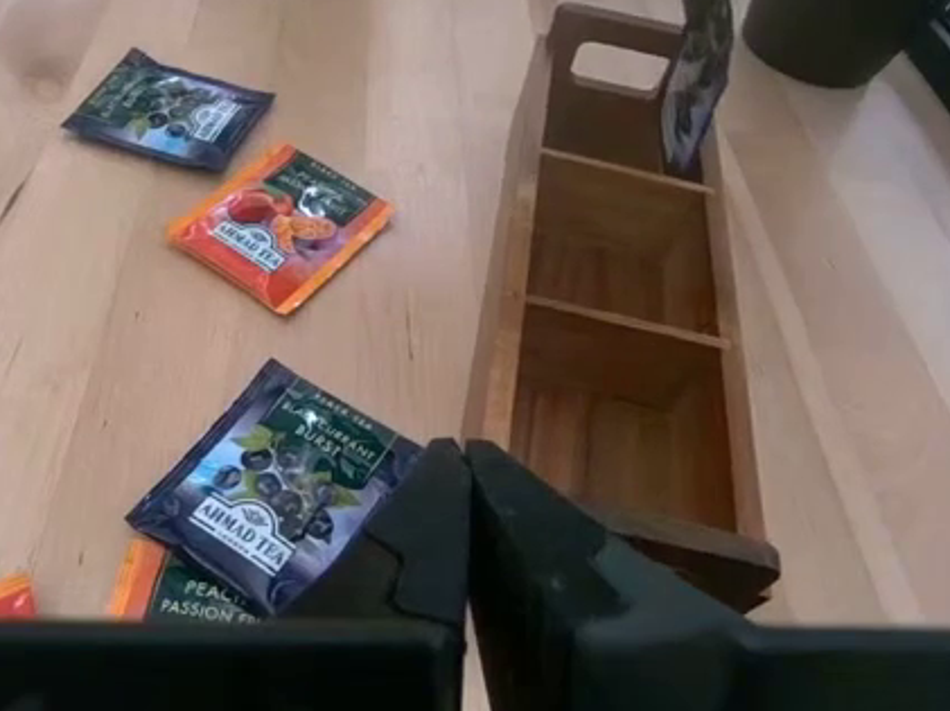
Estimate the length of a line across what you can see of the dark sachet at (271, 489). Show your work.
Physical size ≈ 7.2 cm
Endpoints: (206, 567), (344, 403)
Size in pixels = √((344 - 206)² + (567 - 403)²) = 214 px
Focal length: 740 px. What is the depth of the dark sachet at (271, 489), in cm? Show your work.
Depth = focal length × physical size / size in pixels = 740 × 7.2 / 214 = 24.9 cm
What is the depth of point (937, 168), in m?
0.387
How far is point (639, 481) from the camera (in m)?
0.248
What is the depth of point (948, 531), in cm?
25.8
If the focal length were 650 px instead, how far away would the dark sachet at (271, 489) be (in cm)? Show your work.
Depth = focal length × physical size / size in pixels = 650 × 7.2 / 214 = 21.9 cm
